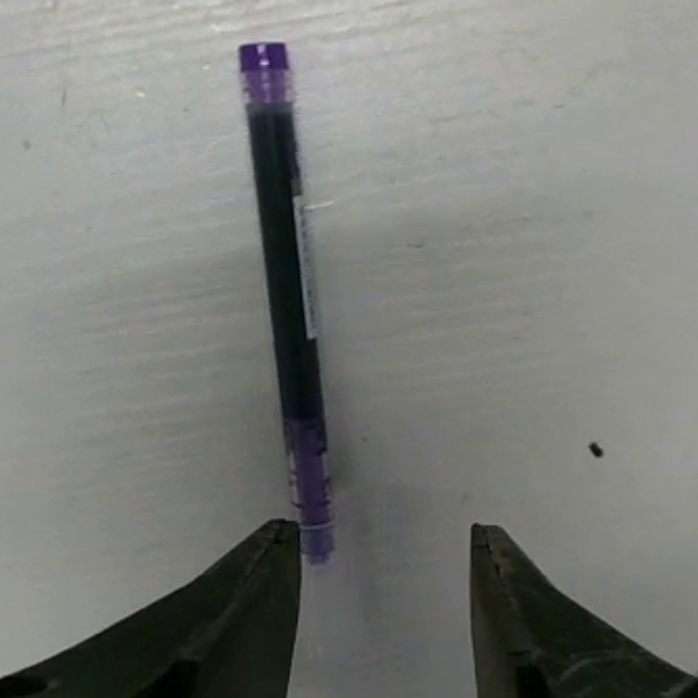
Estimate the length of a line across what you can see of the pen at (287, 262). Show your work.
Actual span ≈ 11.6 cm
Opposite edges: (262, 45), (322, 562)
Span in the image = √((322 - 262)² + (562 - 45)²) = 520 px
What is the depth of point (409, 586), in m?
0.214
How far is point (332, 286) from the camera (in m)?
0.182
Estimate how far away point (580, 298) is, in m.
0.191
